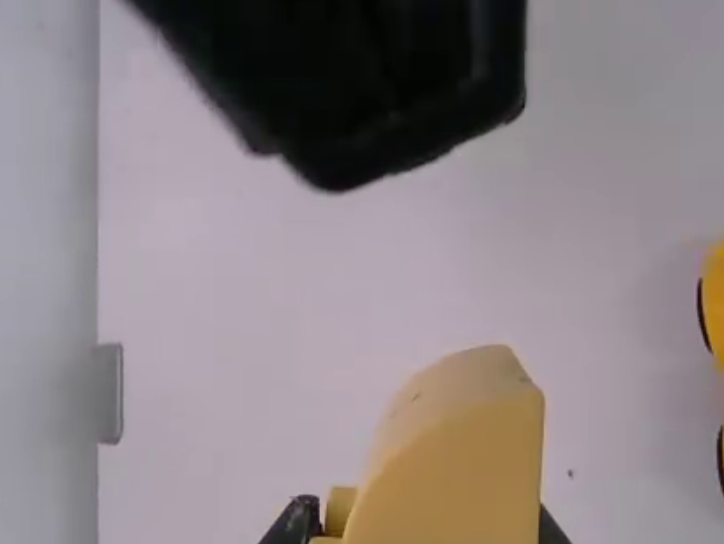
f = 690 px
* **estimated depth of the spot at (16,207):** 47.7 cm
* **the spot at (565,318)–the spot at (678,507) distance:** 7.8 cm
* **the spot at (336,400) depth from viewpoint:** 33.5 cm
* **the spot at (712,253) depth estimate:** 21.3 cm
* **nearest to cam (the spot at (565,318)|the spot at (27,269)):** The spot at (565,318)
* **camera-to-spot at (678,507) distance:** 23.1 cm
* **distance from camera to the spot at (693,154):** 23.8 cm
